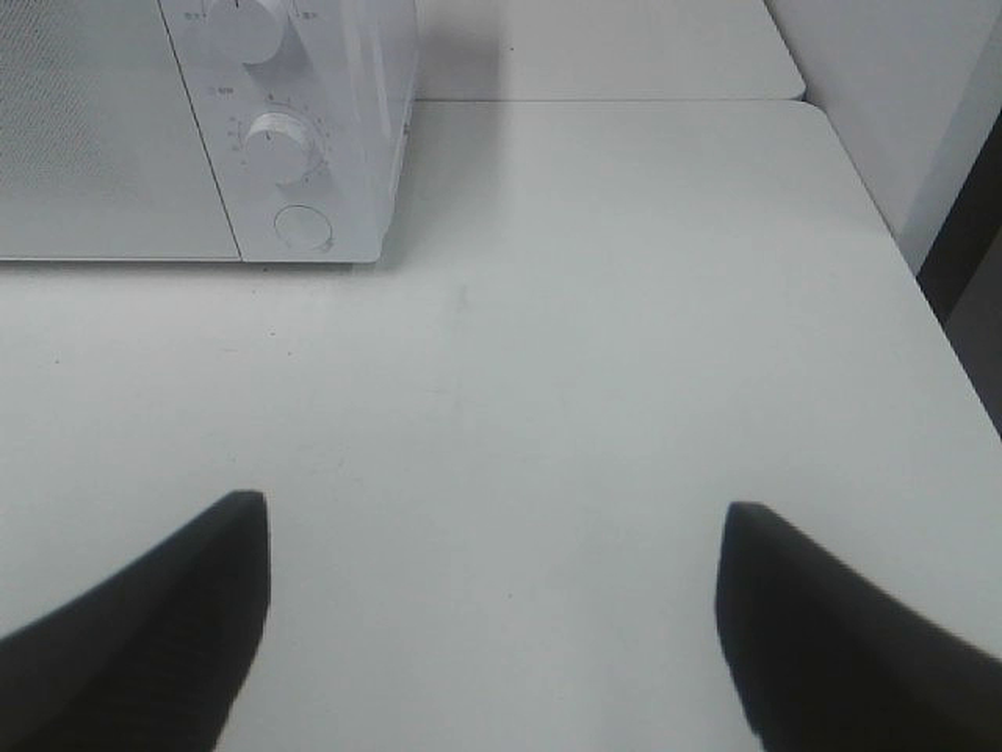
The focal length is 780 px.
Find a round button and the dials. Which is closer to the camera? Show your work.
Round button: pixel (302, 229), depth ≈ 49.5 cm
Dials: pixel (279, 151), depth ≈ 43.7 cm
Depths: 43.7 < 49.5
Answer: dials
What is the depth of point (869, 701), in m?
0.081
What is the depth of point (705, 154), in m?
0.626
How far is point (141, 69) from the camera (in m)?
0.419
